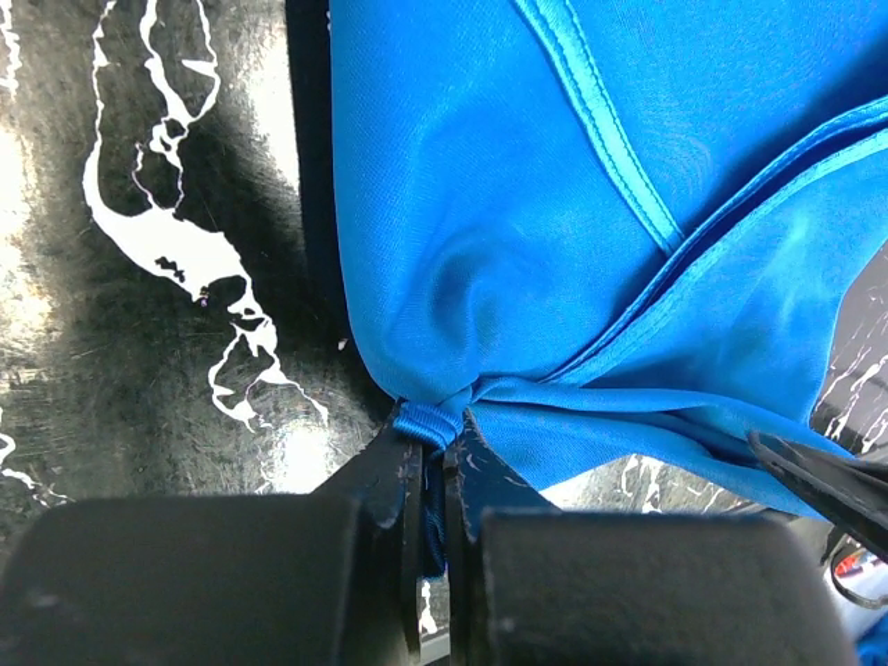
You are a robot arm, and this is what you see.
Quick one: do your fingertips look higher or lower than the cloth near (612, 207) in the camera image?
In the camera image, the fingertips appear lower than the cloth near (612, 207).
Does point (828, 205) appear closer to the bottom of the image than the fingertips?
No.
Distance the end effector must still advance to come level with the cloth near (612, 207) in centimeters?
The cloth near (612, 207): 4.5 cm.
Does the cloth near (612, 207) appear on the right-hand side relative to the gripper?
yes
